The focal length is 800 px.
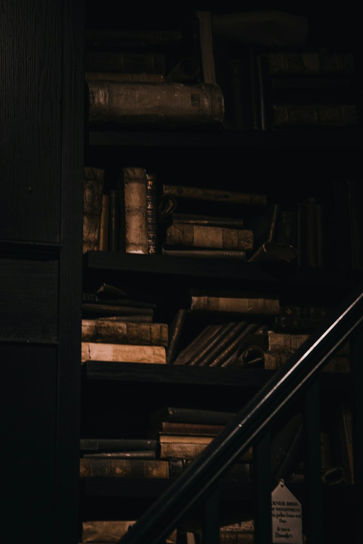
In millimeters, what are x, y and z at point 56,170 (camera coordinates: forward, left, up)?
(2289, 356, 288)

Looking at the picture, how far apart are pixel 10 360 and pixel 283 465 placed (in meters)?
0.89

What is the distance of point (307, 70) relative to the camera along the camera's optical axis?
2.64 meters

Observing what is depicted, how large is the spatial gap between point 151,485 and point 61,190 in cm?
87

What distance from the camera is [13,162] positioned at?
225 centimetres

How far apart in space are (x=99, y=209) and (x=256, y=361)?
2.19 ft

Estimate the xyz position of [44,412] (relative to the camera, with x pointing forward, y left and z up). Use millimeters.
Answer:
(2128, 363, -373)

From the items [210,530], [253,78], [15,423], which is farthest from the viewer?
[253,78]

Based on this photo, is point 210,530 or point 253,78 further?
point 253,78

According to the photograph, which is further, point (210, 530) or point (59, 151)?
point (59, 151)

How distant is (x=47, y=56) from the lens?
2.35m

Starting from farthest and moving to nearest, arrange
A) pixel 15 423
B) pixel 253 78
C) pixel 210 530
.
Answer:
pixel 253 78 → pixel 15 423 → pixel 210 530

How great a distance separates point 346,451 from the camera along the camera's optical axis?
97.3 inches

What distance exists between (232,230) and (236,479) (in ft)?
2.52

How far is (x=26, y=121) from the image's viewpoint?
7.50 feet

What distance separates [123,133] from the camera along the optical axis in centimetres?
245

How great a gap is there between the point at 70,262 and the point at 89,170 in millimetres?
347

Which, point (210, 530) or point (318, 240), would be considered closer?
point (210, 530)

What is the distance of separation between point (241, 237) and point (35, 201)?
675 mm

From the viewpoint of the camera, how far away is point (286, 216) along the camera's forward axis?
8.82 ft

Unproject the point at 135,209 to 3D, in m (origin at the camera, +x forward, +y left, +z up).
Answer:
(2.46, 0.14, 0.19)

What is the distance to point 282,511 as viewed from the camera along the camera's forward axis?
231 cm

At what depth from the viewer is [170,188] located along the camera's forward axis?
2523 mm
